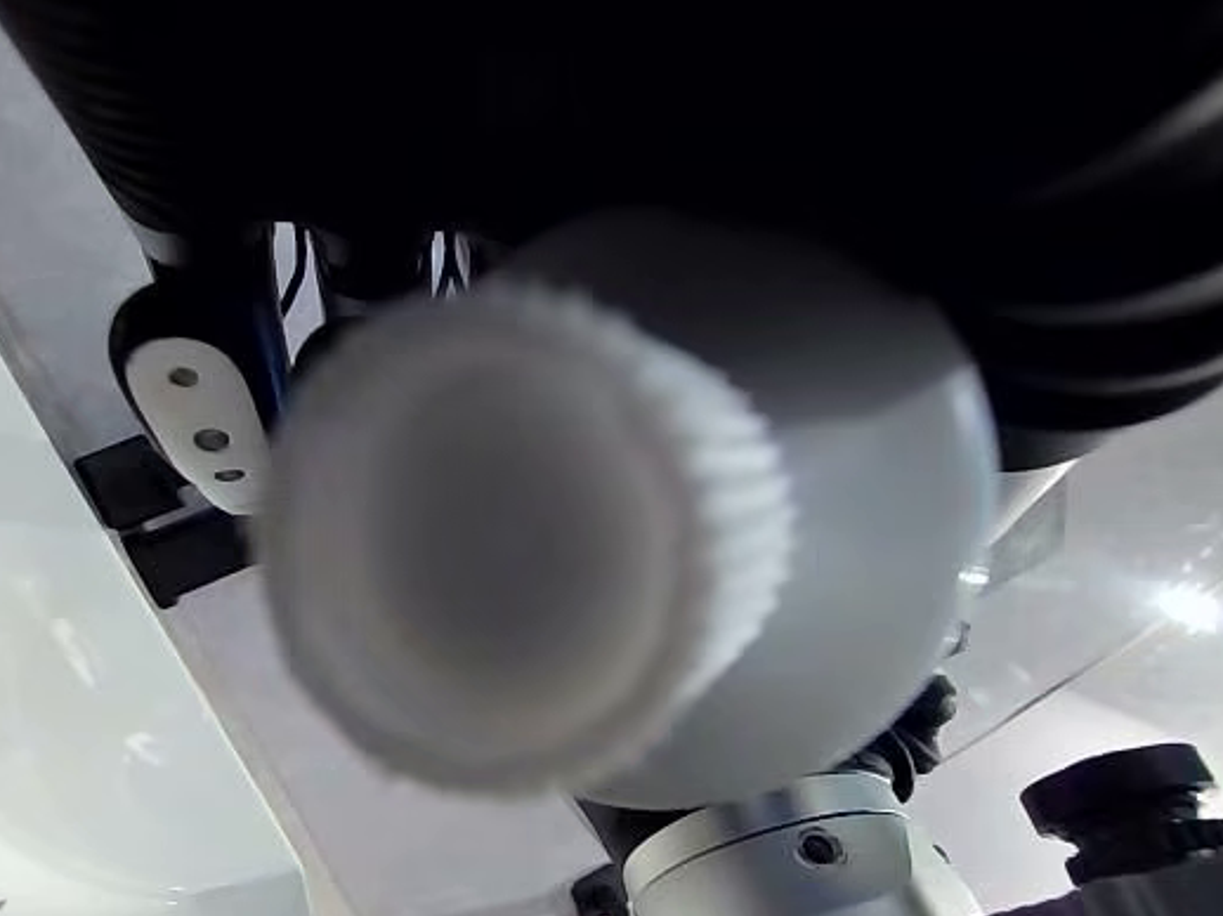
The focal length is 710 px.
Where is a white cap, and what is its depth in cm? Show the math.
Position in the image: (525, 532)
Edge pixels: (338, 722), (672, 350)
Size in pixels = sqrt((672 - 338)^2 + (722 - 350)^2) = 500 px
Real size: about 5.0 cm
Distance = focal length * real size / size in pixels = 710 * 5.0 / 500 = 7.1 cm
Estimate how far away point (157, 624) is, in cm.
38.5
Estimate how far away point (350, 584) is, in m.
0.07
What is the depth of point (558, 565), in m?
0.07
